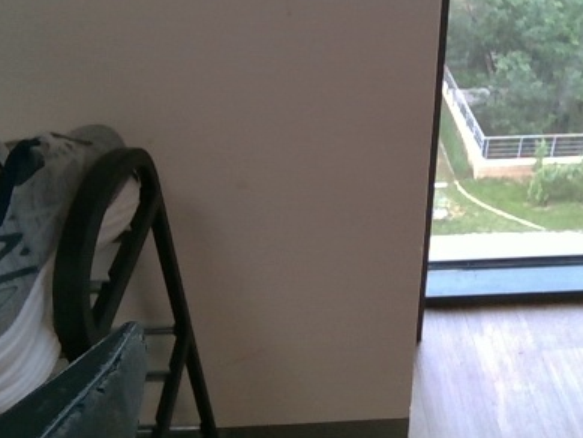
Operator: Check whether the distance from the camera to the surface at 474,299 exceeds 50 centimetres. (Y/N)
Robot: Y
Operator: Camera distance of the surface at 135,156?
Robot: It's roughly 43.9 centimetres from the lens.
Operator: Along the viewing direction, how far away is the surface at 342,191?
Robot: I'd say 53.4 centimetres.
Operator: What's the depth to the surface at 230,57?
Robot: Estimated at 46.0 centimetres.
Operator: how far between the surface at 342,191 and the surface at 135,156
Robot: Close to 18.4 centimetres.
